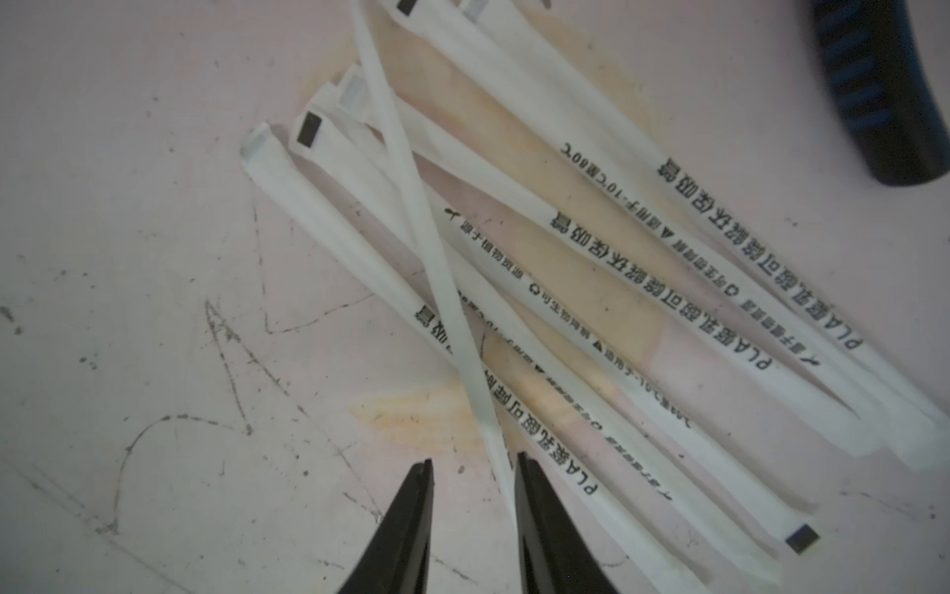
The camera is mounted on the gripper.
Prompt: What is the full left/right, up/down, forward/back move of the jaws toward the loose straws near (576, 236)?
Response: right: 1.5 inches, up: 2.0 inches, forward: 2.0 inches

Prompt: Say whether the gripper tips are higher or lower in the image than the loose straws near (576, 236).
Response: lower

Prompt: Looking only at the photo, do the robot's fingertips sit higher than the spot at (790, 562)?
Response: yes

